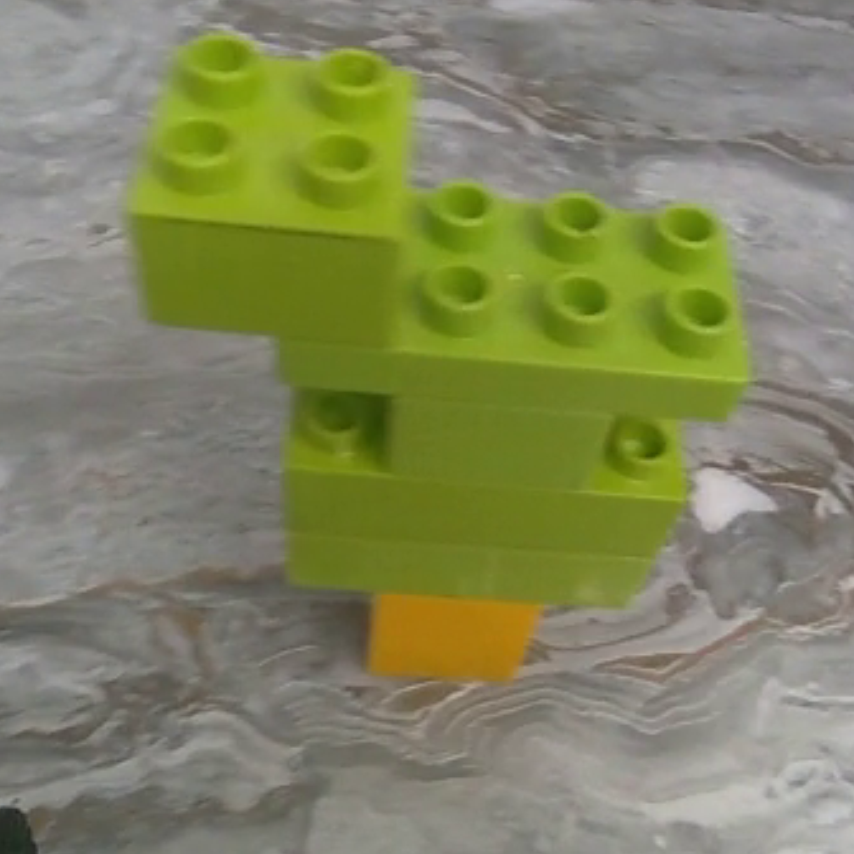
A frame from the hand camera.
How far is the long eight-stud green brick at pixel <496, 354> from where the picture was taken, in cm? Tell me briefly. The depth is 13.0 cm.
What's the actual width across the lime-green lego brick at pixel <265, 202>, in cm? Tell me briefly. roughly 3.1 cm
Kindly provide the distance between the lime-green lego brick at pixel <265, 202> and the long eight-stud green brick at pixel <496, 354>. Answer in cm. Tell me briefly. About 3.5 cm, straight-line.
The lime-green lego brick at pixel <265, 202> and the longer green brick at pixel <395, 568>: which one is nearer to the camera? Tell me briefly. Should be the lime-green lego brick.
